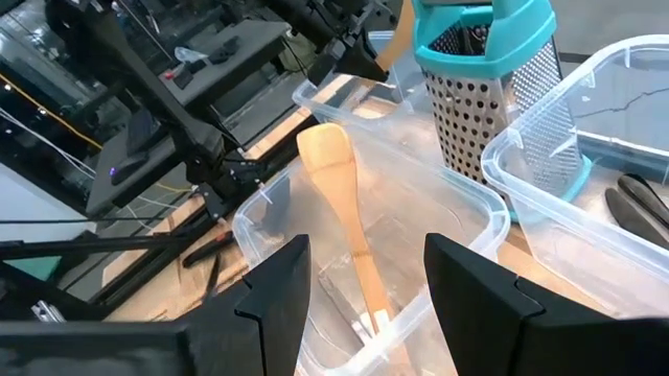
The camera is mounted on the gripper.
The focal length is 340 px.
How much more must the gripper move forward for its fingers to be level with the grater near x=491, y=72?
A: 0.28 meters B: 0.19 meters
B: 0.19 meters

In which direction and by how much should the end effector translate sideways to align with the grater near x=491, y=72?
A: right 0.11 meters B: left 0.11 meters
A: right 0.11 meters

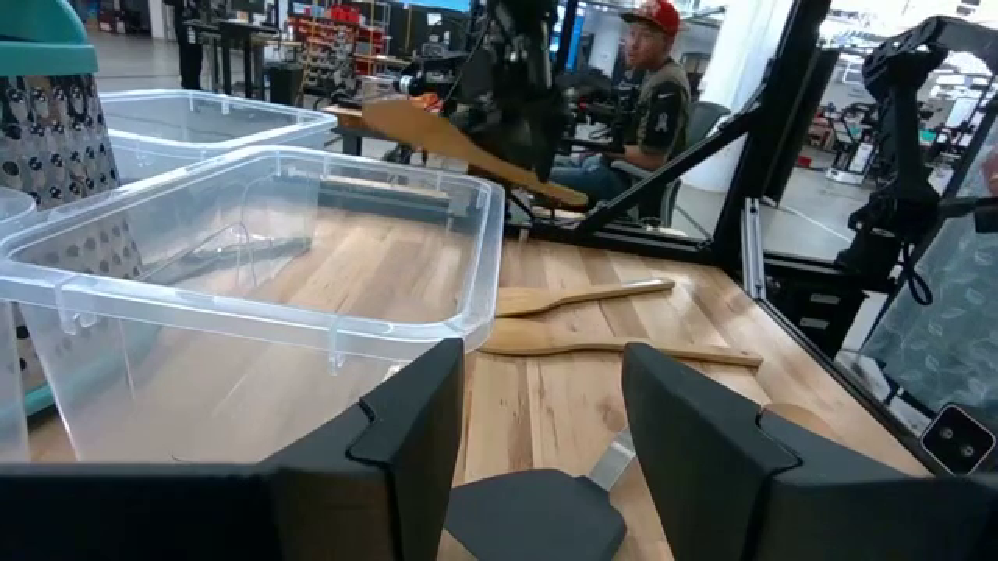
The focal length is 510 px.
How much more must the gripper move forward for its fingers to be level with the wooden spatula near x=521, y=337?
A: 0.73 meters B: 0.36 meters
B: 0.36 meters

